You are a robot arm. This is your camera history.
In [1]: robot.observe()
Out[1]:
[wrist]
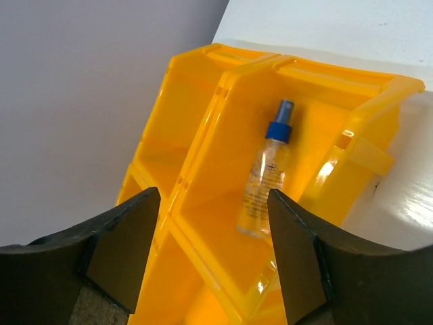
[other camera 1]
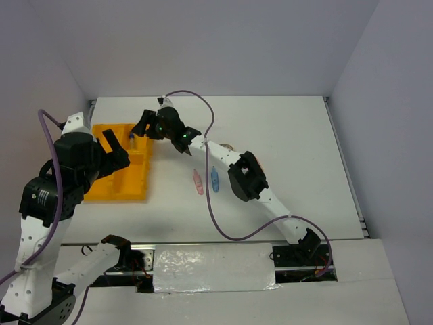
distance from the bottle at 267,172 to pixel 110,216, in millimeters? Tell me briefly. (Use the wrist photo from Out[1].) Straight line: 159 mm.
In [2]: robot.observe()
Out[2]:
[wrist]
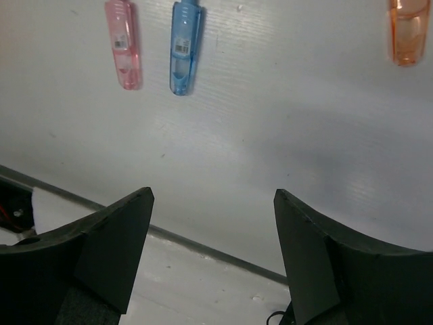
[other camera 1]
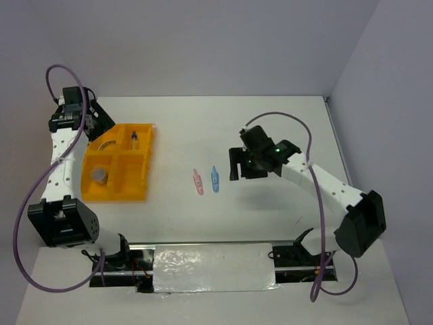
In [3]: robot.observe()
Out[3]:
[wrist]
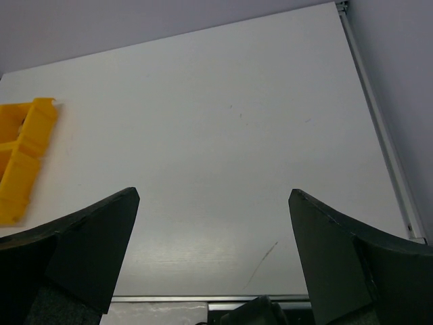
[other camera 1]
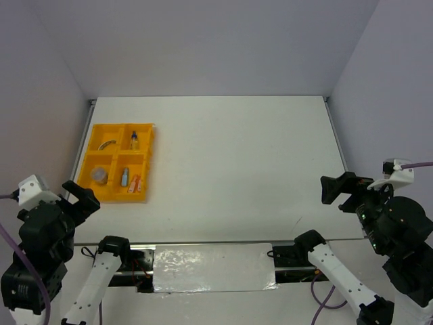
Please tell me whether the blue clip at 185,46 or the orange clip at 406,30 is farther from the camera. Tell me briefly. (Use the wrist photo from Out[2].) My answer is the blue clip.
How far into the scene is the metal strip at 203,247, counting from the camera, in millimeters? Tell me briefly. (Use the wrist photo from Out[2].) The metal strip at 203,247 sits about 354 mm away.
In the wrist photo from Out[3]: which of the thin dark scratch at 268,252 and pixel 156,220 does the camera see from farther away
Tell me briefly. Pixel 156,220, I'd say.
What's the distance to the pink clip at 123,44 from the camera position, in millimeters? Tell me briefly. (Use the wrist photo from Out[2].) Around 264 mm.
